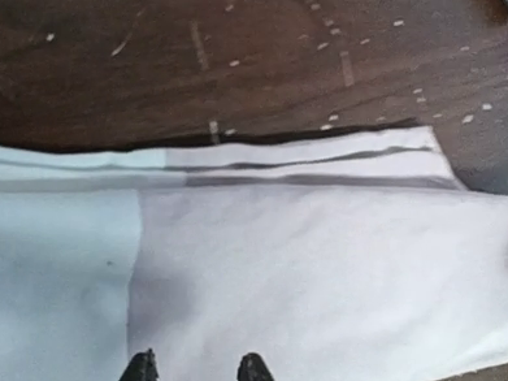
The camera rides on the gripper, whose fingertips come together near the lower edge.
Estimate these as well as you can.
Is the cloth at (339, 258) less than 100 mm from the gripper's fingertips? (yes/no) Yes.
